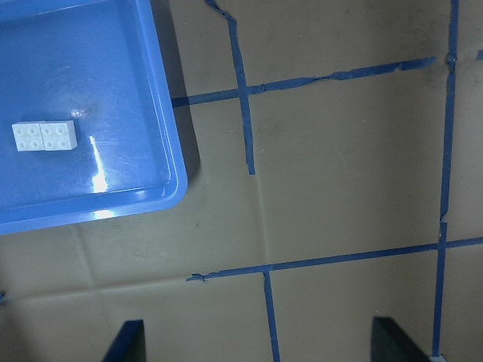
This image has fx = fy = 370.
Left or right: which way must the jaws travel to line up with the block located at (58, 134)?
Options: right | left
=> left
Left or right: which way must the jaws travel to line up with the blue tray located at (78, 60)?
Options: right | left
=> left
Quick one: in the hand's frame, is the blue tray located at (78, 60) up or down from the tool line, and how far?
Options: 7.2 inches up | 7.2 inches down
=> 7.2 inches up
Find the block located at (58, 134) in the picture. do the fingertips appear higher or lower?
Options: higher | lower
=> lower
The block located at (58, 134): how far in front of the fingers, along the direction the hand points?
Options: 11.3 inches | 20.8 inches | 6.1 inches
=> 11.3 inches
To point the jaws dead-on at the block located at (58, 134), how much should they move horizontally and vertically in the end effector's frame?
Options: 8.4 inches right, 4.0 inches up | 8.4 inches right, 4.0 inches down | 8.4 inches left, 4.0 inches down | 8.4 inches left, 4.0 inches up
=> 8.4 inches left, 4.0 inches up
